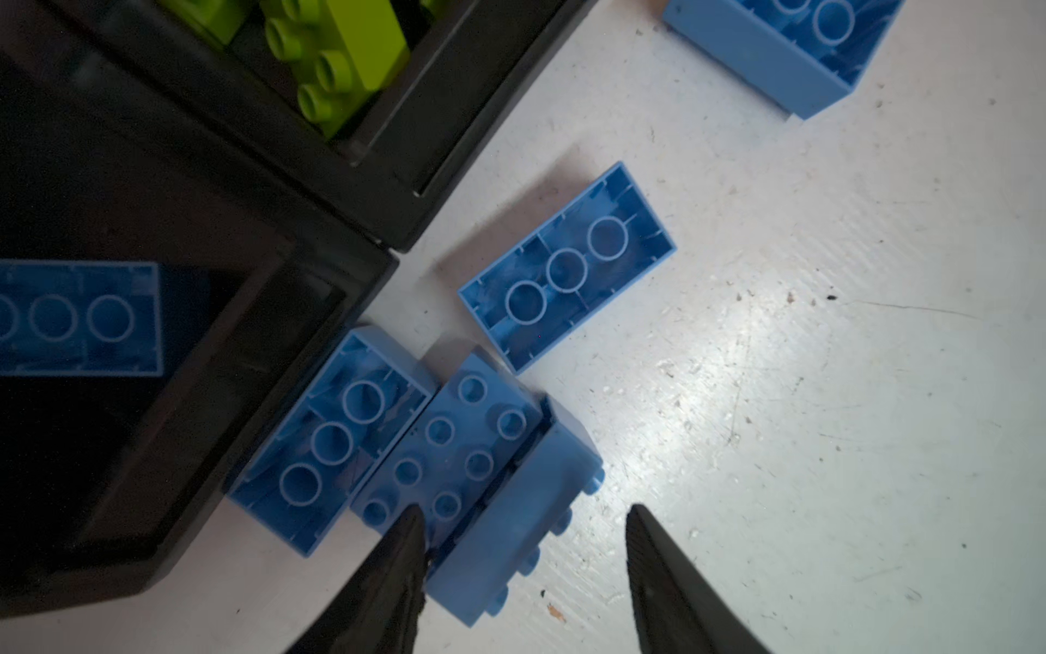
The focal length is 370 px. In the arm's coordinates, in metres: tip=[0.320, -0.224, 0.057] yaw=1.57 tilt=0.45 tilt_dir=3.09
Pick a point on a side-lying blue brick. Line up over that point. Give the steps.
Side-lying blue brick: at (509, 561)
Spot straight below the gripper: (521, 501)
Offset right in the picture ≈ -0.003 m
Offset up in the picture ≈ -0.018 m
Picture right, in the arm's axes = (cos(yaw), sin(yaw)) = (cos(1.57), sin(1.57)) = (0.001, 1.000)
Picture up, in the arm's axes = (-sin(yaw), cos(yaw)) = (-1.000, 0.001)
Move = offset right × picture right + offset up × picture up = -0.003 × (0.001, 1.000) + (-0.018) × (-1.000, 0.001) = (0.018, -0.003) m
New position = tip + move = (0.320, -0.224) + (0.018, -0.003) = (0.338, -0.227) m
Length of the move = √(0.018² + (-0.003)²) = 0.018 m
Already lined up (within 0.02 m)? 0.018 < 0.02, so yes
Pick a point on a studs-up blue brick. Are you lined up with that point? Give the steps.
Studs-up blue brick: at (448, 441)
Spot straight below the gripper: (521, 501)
Offset right in the picture ≈ -0.022 m
Offset up in the picture ≈ 0.015 m
Picture right, in the arm's axes = (cos(yaw), sin(yaw)) = (cos(1.57), sin(1.57)) = (0.001, 1.000)
Picture up, in the arm's axes = (-sin(yaw), cos(yaw)) = (-1.000, 0.001)
Move = offset right × picture right + offset up × picture up = -0.022 × (0.001, 1.000) + 0.015 × (-1.000, 0.001) = (-0.015, -0.022) m
New position = tip + move = (0.320, -0.224) + (-0.015, -0.022) = (0.305, -0.246) m
Length of the move = √((-0.015)² + (-0.022)²) = 0.027 m
Lined up (within 0.02 m)? 0.027 ≥ 0.02, so no
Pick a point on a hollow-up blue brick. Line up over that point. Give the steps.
Hollow-up blue brick: at (331, 444)
Spot straight below the gripper: (521, 501)
Offset right in the picture ≈ -0.061 m
Offset up in the picture ≈ 0.014 m
Picture right, in the arm's axes = (cos(yaw), sin(yaw)) = (cos(1.57), sin(1.57)) = (0.001, 1.000)
Picture up, in the arm's axes = (-sin(yaw), cos(yaw)) = (-1.000, 0.001)
Move = offset right × picture right + offset up × picture up = -0.061 × (0.001, 1.000) + 0.014 × (-1.000, 0.001) = (-0.014, -0.061) m
New position = tip + move = (0.320, -0.224) + (-0.014, -0.061) = (0.306, -0.285) m
Length of the move = √((-0.014)² + (-0.061)²) = 0.063 m
Already lined up (within 0.02 m)? 0.063 ≥ 0.02, so no
